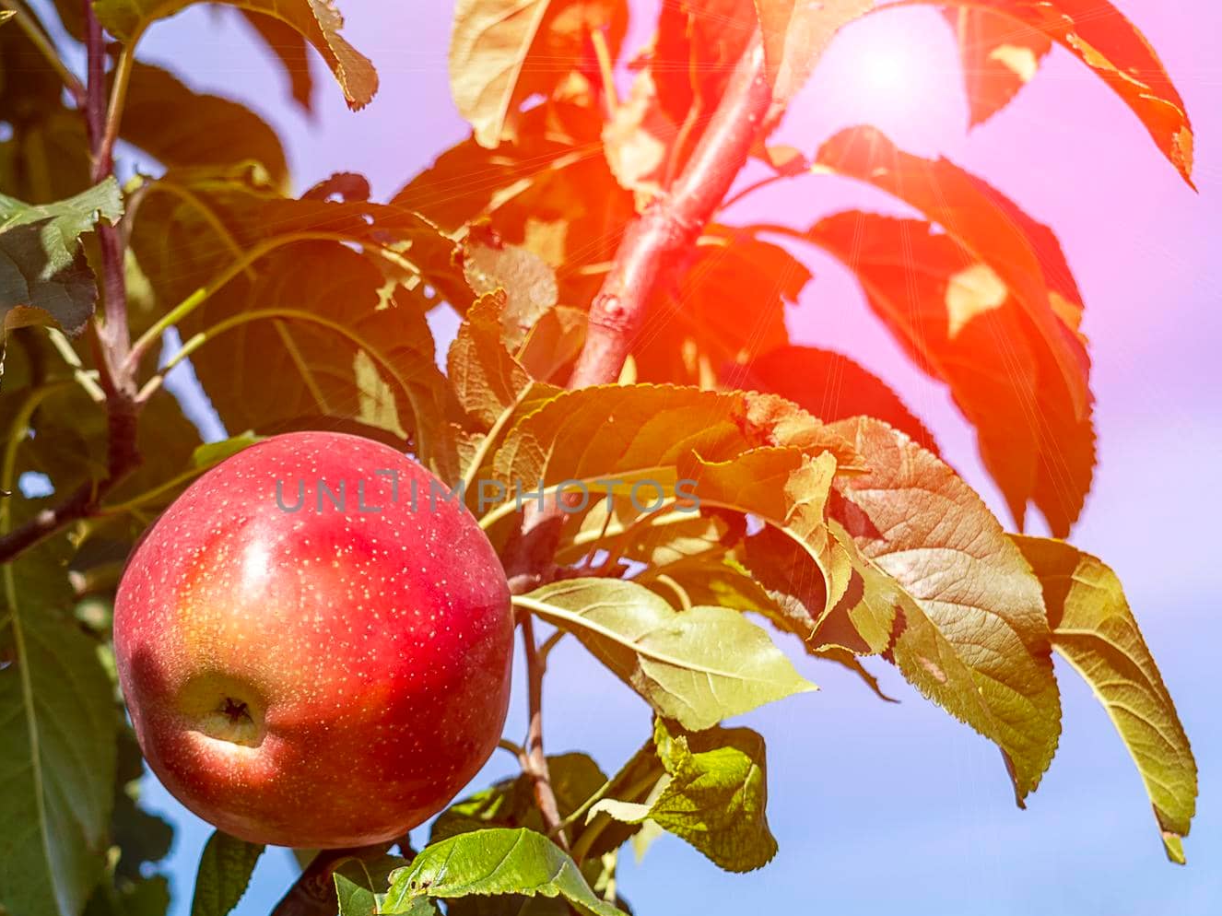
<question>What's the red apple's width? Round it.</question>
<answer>7 cm</answer>
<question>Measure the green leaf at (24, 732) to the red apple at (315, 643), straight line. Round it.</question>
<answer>13 cm</answer>
